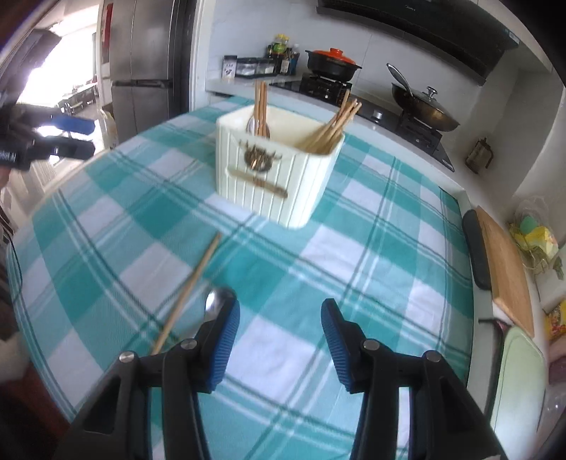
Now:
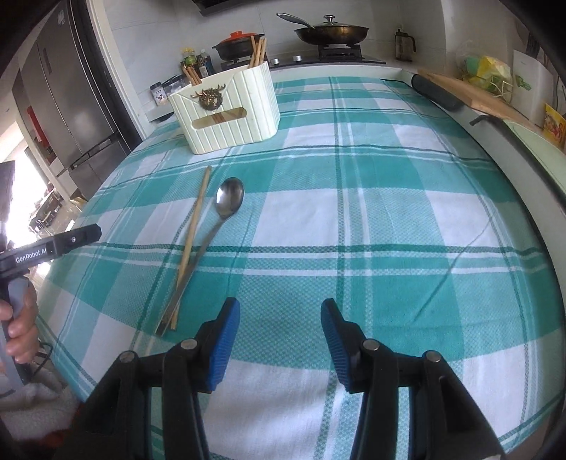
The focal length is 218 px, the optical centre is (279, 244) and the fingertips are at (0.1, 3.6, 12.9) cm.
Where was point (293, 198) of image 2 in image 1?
[274, 337]
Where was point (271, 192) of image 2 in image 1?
[259, 317]
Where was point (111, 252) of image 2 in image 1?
[96, 265]
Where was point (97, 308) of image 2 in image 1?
[71, 319]
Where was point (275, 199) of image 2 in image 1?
[259, 328]
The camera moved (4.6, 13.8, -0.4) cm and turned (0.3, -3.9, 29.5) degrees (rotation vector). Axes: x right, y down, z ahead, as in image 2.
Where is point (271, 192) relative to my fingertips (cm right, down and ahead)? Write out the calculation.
Match in image 1: (259, 317)
Lens distortion: small
Corrected for the turn = (259, 317) rotated by (-0.3, 3.9, -29.5) degrees = (312, 315)
Disparity in y = 315 - 192 = 123 px
Pixels from centre = 315 - 244 = 71 px
Depth = (focal length · move down - pixels from centre · move ahead) / disparity = (218 · 13.8 - 71 · (-0.4)) / 123 = (3008.4 - (-28.4)) / 123 = 3036.8 / 123 = 24.7 cm
Right of the camera = (x - centre x) · depth / focal length = (271 - 279) · 24.7 / 218 = -0.9 cm
Down from the camera = (y - centre y) · depth / focal length = (192 - 244) · 24.7 / 218 = -5.9 cm
From the fingertips = (right, down, depth) - fingertips = (-0.9, -5.9, 24.7) - (0.1, 3.6, 12.9) = (-1.0, -9.5, 11.8) cm
Would the fingertips close on that exact spot? no
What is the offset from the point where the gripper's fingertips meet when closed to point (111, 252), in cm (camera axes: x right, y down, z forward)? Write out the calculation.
Match in image 1: (96, 265)
Lens distortion: too large to triangulate
Estimated depth ≈ 24.2 cm
Right of the camera ≈ -24.0 cm
Down from the camera ≈ 1.1 cm
From the fingertips = (right, down, depth) - fingertips = (-24.0, 1.1, 24.2) - (0.1, 3.6, 12.9) = (-24.1, -2.5, 11.3) cm
Would the fingertips close on that exact spot? no
